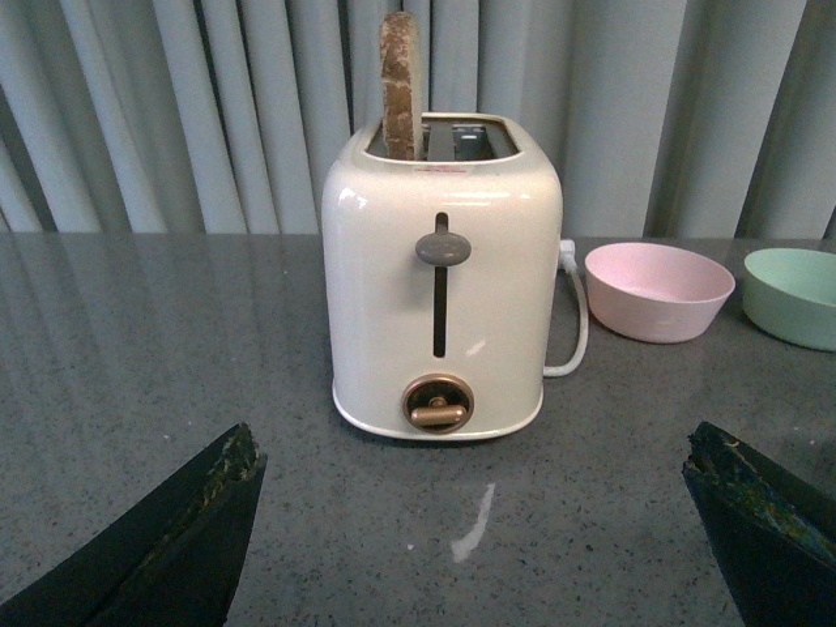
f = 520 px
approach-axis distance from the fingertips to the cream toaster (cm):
13.4
